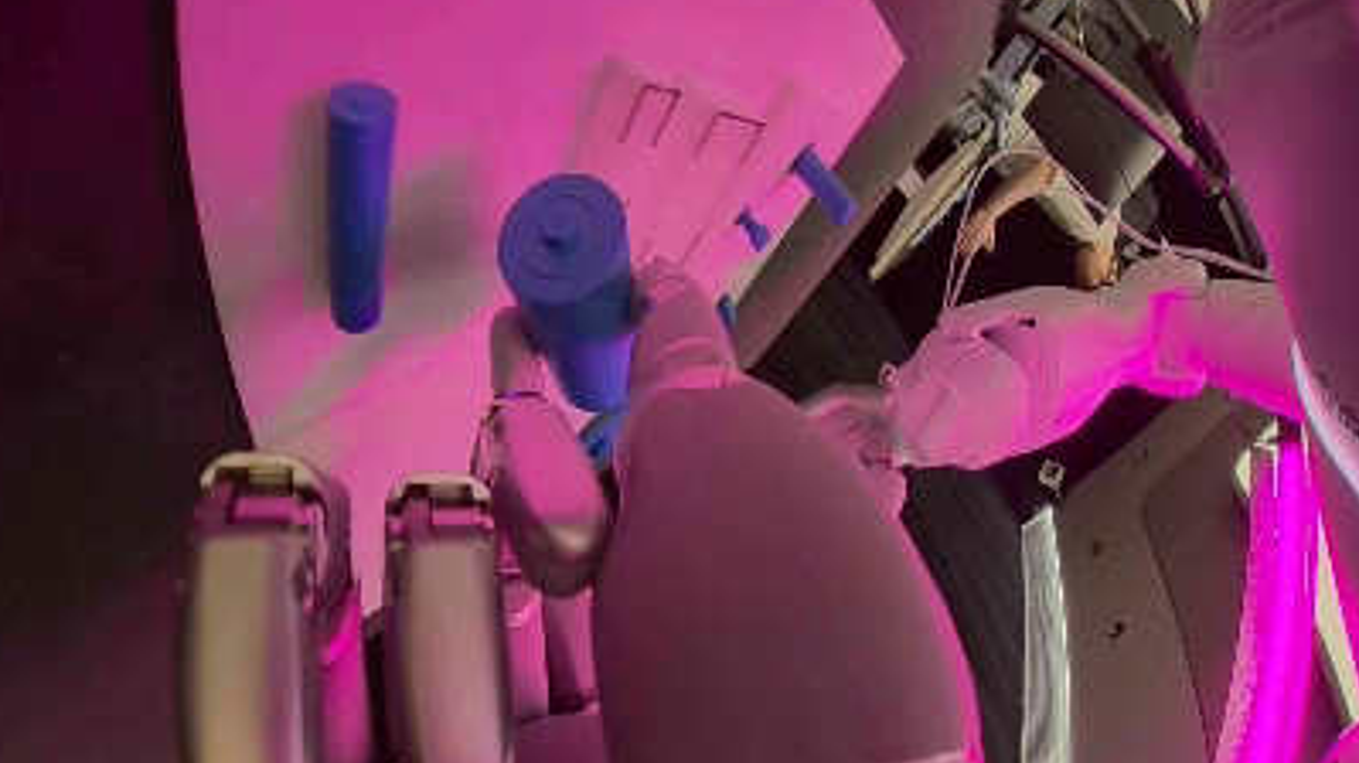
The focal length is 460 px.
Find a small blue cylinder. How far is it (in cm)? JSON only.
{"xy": [359, 117], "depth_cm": 7.0}
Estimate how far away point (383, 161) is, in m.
0.079
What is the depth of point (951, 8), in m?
0.239
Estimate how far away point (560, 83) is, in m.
0.113
